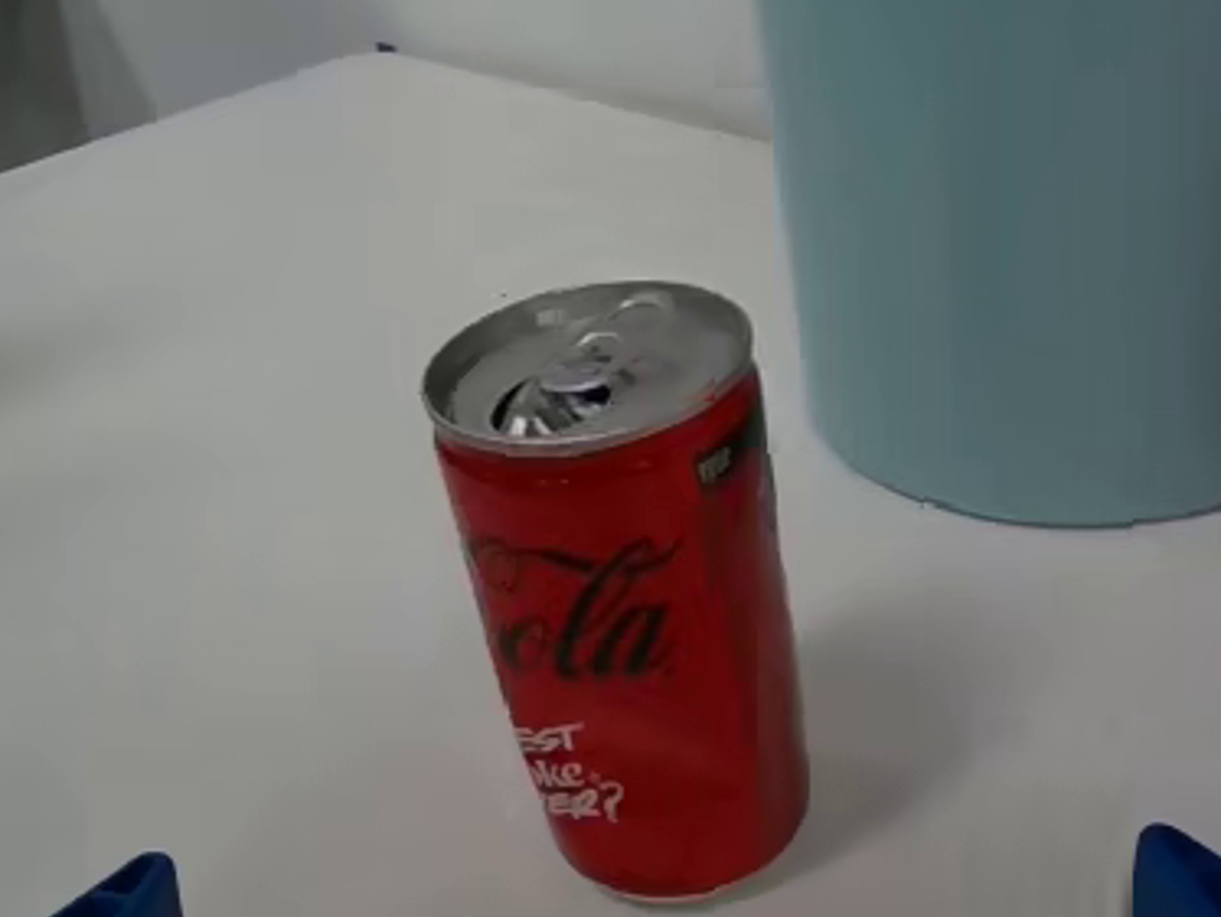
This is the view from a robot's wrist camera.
To grasp the can, what opening width is needed? Measure in inches. Answer: 1.9 inches
what length is the can
Measure in inches. Answer: 4.3 inches
